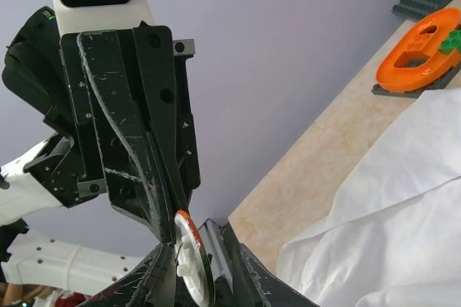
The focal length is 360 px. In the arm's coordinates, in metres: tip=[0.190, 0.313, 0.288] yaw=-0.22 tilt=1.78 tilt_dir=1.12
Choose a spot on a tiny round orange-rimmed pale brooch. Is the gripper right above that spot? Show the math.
Tiny round orange-rimmed pale brooch: at (192, 264)
Spot straight below the gripper: (202, 249)
Error right in the picture ≈ -0.006 m
Error up in the picture ≈ -0.003 m
Picture right, in the arm's axes = (cos(yaw), sin(yaw)) = (cos(-0.22), sin(-0.22)) = (0.976, -0.218)
Picture up, in the arm's axes = (-sin(yaw), cos(yaw)) = (0.218, 0.976)
Move = error right × picture right + error up × picture up = -0.006 × (0.976, -0.218) + (-0.003) × (0.218, 0.976) = (-0.007, -0.002) m
Target = tip + move = (0.190, 0.313) + (-0.007, -0.002) = (0.183, 0.311) m
Length of the move = √((-0.007)² + (-0.002)²) = 0.007 m
Lined up (within 0.02 m)? 0.007 < 0.02, so yes
